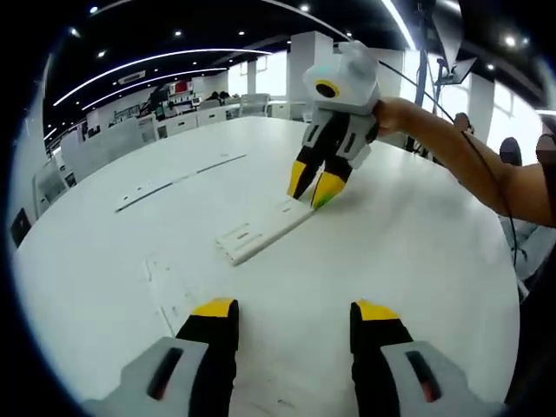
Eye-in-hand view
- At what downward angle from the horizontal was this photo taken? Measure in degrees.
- 36 deg
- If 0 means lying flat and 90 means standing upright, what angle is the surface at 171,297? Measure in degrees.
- 0 deg
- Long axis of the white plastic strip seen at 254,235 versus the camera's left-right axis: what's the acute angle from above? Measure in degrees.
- 42 deg
